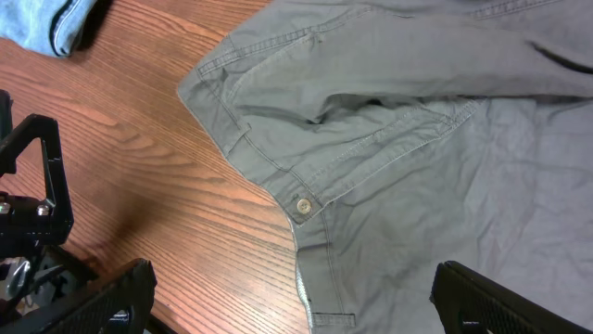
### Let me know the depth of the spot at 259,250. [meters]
0.350 meters.

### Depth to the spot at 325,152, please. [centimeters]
31.8 centimeters.

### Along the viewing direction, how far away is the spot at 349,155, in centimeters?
31.5 centimeters.

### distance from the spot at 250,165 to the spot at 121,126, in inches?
8.4 inches.

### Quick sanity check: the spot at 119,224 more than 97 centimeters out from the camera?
No.

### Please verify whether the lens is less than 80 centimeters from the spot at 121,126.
Yes.

